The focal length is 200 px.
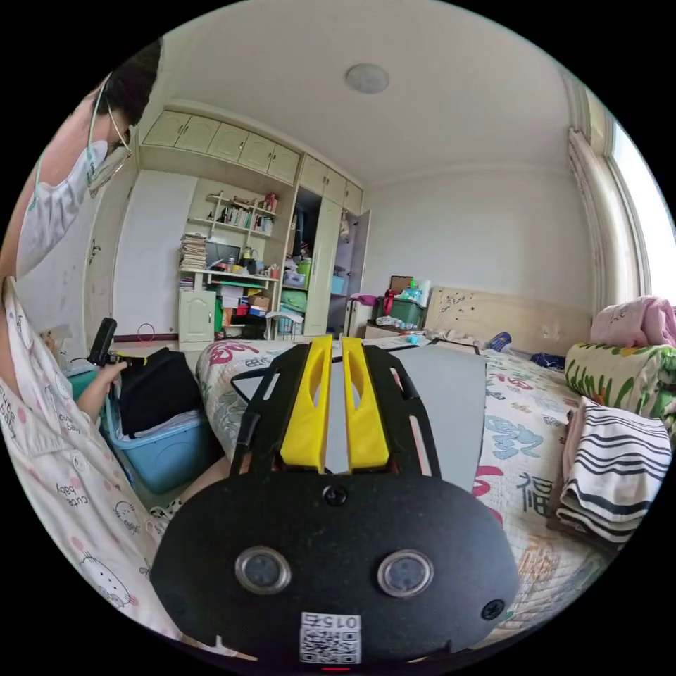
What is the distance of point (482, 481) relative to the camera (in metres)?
0.161

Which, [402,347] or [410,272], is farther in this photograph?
[410,272]

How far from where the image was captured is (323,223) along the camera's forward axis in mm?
2417

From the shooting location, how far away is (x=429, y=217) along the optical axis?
208.6cm

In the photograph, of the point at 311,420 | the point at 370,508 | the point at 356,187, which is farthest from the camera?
the point at 356,187

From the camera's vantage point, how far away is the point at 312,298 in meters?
2.567

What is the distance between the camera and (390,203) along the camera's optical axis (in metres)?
2.452

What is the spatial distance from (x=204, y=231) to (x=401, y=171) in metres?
2.803

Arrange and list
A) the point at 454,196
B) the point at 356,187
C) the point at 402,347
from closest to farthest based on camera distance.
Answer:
the point at 402,347, the point at 454,196, the point at 356,187

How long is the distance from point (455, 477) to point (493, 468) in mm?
67

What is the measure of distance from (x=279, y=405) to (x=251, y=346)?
1.937 feet

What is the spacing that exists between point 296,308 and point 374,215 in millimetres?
1845

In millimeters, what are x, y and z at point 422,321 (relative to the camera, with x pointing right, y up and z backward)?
(968, 252, -2183)

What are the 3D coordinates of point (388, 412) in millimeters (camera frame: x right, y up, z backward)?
(19, -27, -73)

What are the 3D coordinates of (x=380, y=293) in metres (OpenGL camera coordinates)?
(0.565, 0.665, -2.607)

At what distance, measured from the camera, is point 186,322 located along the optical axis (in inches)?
63.16

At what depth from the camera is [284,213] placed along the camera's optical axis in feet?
7.096

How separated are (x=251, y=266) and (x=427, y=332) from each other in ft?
6.941

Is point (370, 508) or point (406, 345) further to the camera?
point (406, 345)

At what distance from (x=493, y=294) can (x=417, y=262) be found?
986 mm

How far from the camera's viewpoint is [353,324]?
2.448 meters

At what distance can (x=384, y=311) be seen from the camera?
220.6 cm
